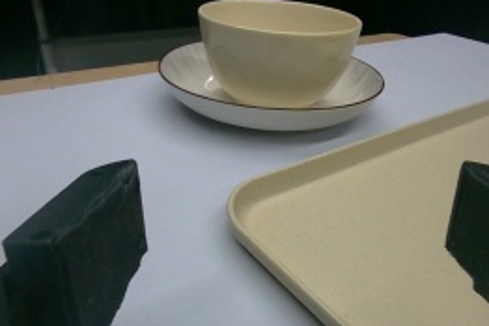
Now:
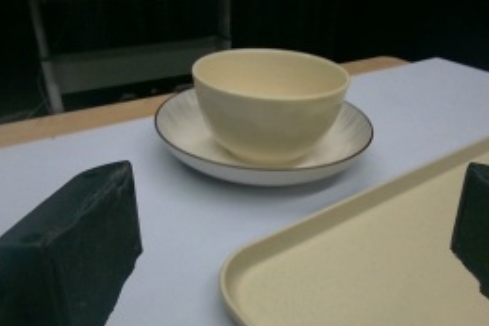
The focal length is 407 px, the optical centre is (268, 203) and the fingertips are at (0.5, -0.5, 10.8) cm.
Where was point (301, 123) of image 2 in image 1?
[312, 64]
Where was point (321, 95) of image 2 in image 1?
[332, 33]
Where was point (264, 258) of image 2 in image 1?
[272, 193]
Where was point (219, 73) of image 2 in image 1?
[225, 14]
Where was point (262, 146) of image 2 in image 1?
[270, 89]
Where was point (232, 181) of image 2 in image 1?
[238, 125]
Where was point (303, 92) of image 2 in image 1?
[313, 30]
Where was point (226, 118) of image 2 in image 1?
[233, 59]
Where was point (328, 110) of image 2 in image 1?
[339, 52]
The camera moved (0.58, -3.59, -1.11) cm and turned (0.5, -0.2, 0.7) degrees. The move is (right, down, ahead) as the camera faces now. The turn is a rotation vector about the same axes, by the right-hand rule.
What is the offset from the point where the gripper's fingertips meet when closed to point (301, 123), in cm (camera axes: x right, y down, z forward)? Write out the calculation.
In image 1: (312, 64)
Lens distortion: small
With the camera's turn undone = (312, 64) rotated by (-0.5, 0.2, -0.7) degrees = (312, 67)
Disparity in y = 67 − 123 = -56 px
Pixels from centre = 67 − 203 = -136 px
Depth = (focal length × move down − pixels from centre × move ahead) / disparity = (407 × (-3.59) − (-136) × (-1.11)) / (-56) = (-1461.13 − 150.96) / (-56) = -1612.09 / (-56) = 28.8 cm
Right of the camera = (x − centre x) × depth / focal length = (301 − 268) × 28.8 / 407 = 2.3 cm
Down from the camera = (y − centre y) × depth / focal length = (123 − 203) × 28.8 / 407 = -5.7 cm
From the fingertips = (right, down, depth) − fingertips = (2.3, -5.7, 28.8) − (0.5, -0.5, 10.8) = (1.8, -5.2, 18.0) cm
If I closed now, would that point be between the fingertips? no
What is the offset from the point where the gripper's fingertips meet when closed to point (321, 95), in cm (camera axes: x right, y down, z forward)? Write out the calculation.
In image 1: (332, 33)
Lens distortion: small
With the camera's turn undone = (332, 33) rotated by (-0.5, 0.2, -0.7) degrees = (331, 36)
Disparity in y = 36 − 95 = -59 px
Pixels from centre = 36 − 203 = -167 px
Depth = (focal length × move down − pixels from centre × move ahead) / disparity = (407 × (-3.59) − (-167) × (-1.11)) / (-59) = (-1461.13 − 185.37) / (-59) = -1646.5 / (-59) = 27.9 cm
Right of the camera = (x − centre x) × depth / focal length = (321 − 268) × 27.9 / 407 = 3.6 cm
Down from the camera = (y − centre y) × depth / focal length = (95 − 203) × 27.9 / 407 = -7.4 cm
From the fingertips = (right, down, depth) − fingertips = (3.6, -7.4, 27.9) − (0.5, -0.5, 10.8) = (3.1, -6.9, 17.1) cm
If I closed now, would that point be between the fingertips? no
